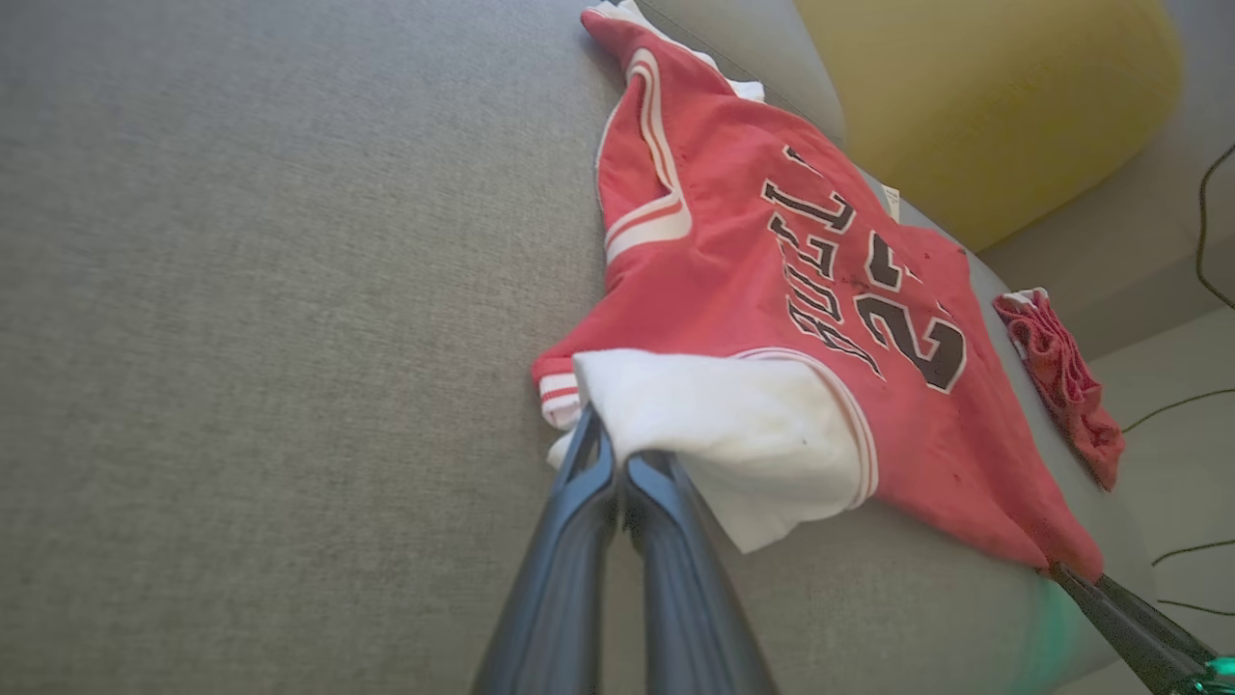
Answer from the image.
Q: Moving the garment at (765, 264) horizontally to reach the small red cloth at (1069, 389): right or left?
A: Right.
Q: Regarding the picture, is the small red cloth at (1069, 389) down or up from the garment at (765, 264)?
A: Down.
Q: From this view, does the small red cloth at (1069, 389) appear narrower than 6.6 cm? Reply YES or NO.
A: YES.
